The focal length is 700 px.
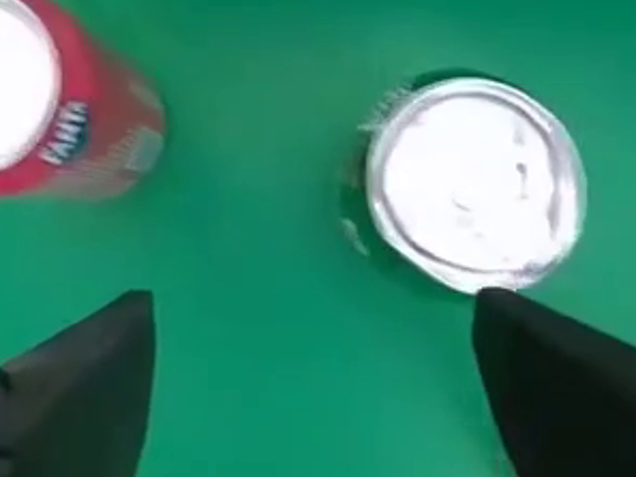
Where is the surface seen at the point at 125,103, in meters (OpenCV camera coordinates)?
(-0.069, -0.048, 0.239)

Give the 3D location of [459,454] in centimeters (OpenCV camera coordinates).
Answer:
(6.1, 9.5, 31.7)

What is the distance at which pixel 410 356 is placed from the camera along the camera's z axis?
0.315m

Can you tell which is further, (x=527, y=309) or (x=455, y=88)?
(x=455, y=88)

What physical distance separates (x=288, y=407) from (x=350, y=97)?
142 millimetres

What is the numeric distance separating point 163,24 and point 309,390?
7.05 inches

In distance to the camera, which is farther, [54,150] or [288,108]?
[288,108]

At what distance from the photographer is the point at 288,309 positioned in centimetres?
31.4

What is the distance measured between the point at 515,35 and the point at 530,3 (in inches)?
0.60

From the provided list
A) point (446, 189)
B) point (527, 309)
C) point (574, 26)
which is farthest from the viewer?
point (574, 26)

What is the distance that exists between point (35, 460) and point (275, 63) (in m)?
0.267

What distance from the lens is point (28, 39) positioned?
0.188 meters

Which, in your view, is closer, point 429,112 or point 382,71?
point 429,112

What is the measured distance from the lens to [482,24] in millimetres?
306

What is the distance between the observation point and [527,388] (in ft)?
0.303

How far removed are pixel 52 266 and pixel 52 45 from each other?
15.0 centimetres

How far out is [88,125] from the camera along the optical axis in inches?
8.16

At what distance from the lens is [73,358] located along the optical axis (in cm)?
7.6

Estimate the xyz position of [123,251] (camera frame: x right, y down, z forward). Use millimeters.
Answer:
(-91, 6, 313)

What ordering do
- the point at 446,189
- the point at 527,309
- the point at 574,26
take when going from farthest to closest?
the point at 574,26 > the point at 446,189 > the point at 527,309

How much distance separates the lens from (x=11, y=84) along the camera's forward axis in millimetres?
188

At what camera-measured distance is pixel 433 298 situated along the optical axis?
314 millimetres

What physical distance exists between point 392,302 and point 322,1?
138 millimetres
